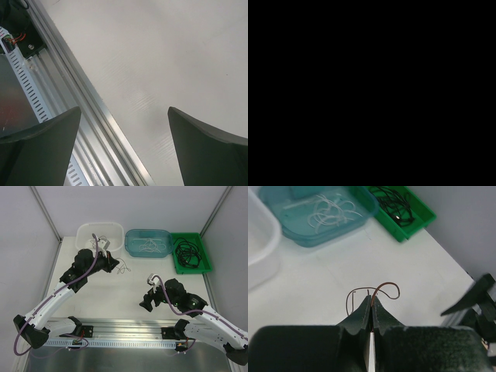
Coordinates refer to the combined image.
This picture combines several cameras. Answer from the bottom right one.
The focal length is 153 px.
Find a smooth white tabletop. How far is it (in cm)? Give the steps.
Location: (422, 287)
Edges: (260, 285), (461, 266)
Apparent size = √((461 − 260)² + (285 − 266)²) = 202 px
Real size ≈ 77.4 cm
Distance = focal length × real size / apparent size = 153 × 77.4 / 202 = 58.6 cm
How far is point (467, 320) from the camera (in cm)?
55.6
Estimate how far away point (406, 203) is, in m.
0.750
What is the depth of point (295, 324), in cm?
40.2
